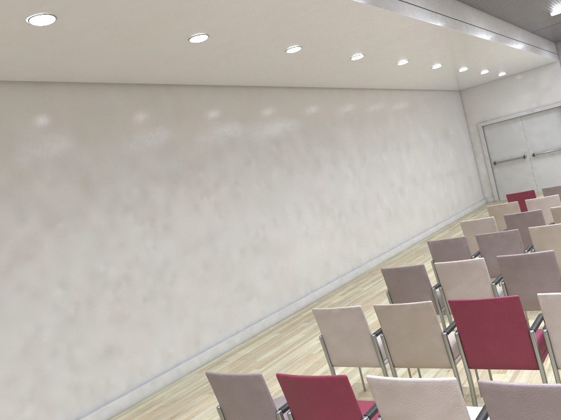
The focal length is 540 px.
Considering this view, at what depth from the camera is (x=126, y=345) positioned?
19.2 ft

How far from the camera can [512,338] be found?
3.43 m

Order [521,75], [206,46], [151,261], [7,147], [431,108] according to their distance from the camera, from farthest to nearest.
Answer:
[521,75] > [431,108] > [151,261] > [206,46] > [7,147]

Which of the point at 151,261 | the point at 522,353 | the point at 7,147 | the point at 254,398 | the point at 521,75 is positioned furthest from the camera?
the point at 521,75

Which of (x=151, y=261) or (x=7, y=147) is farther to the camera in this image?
(x=151, y=261)

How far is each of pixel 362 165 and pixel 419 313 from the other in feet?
23.8

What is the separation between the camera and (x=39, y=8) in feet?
12.5

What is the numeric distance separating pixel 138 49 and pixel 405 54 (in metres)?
4.95

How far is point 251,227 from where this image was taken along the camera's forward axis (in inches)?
307

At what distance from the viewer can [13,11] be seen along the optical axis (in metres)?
3.75

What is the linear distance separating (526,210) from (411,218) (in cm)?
333

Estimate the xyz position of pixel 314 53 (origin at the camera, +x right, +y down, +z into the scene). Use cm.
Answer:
(45, -207, 716)

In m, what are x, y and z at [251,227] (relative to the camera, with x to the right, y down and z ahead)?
(-0.41, 0.25, 7.80)

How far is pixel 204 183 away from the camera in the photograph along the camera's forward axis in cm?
719

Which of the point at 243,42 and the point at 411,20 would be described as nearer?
the point at 243,42

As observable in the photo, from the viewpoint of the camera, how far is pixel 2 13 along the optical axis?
3731 mm

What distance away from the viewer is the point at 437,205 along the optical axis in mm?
13536

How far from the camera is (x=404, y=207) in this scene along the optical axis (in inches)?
471

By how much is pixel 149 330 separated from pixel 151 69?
2940 mm

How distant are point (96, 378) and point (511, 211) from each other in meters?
6.08

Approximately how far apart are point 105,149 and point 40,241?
4.31 feet

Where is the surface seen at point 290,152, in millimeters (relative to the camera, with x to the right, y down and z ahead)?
(160, -941, 8871)

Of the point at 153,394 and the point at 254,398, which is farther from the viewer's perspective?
the point at 153,394
